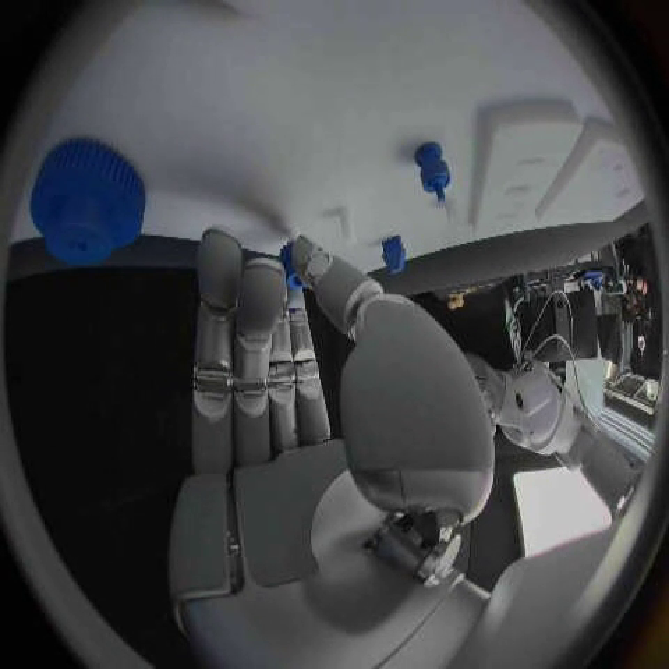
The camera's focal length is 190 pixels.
Query: What's the camera depth reading for pixel 370,177?
Result: 3.3 inches
Query: Distance from pixel 470,154 to pixel 202,208?
Result: 5.5 inches
Query: does the camera sit more than 2 inches from pixel 236,229
(yes/no)
Result: yes
Query: Pixel 416,206 or pixel 202,208: which one is nearer the camera?
Result: pixel 202,208
Query: how far away is pixel 287,198 from pixel 370,177
Result: 1.8 inches
